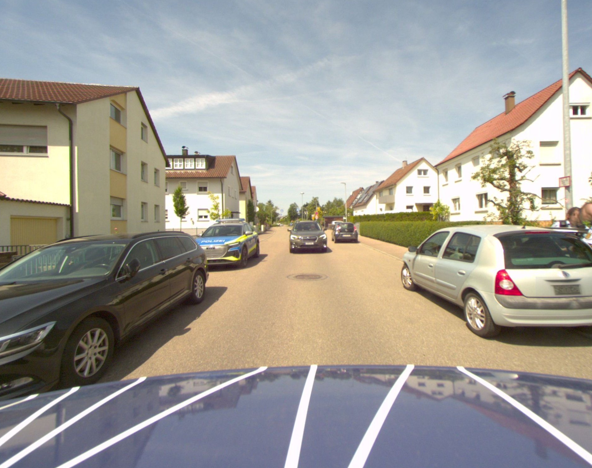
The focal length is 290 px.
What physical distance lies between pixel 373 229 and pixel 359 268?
12.7 metres

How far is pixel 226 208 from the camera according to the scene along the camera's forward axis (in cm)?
3155

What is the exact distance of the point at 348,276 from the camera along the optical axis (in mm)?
8373

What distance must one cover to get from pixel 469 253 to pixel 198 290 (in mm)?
4854

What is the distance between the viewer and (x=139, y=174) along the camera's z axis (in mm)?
18994

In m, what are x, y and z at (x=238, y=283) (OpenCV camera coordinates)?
(-1.55, 1.36, 8.10)

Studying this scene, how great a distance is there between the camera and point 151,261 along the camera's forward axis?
179 inches

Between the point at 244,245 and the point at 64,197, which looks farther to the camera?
the point at 64,197

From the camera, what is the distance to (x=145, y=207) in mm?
20371

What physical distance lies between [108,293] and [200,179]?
29192 mm

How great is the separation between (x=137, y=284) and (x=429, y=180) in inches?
1675

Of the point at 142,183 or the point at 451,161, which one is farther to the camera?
the point at 451,161

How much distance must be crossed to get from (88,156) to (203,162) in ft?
60.9

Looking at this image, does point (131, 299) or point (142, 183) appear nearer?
point (131, 299)

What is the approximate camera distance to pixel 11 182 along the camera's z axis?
41.2 feet

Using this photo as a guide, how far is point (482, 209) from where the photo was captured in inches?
819

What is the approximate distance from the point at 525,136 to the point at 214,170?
27885 millimetres

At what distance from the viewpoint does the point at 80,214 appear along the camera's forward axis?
43.1 ft

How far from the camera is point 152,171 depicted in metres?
21.2

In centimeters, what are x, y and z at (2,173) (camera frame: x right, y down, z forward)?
(-1197, -250, 1251)

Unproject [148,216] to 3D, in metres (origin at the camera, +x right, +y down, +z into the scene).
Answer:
(-10.12, -1.24, 20.52)

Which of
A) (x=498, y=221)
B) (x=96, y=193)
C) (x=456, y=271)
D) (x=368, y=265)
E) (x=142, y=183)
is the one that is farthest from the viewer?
(x=142, y=183)

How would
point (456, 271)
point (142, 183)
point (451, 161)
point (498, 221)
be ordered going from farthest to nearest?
point (451, 161) > point (142, 183) > point (498, 221) > point (456, 271)
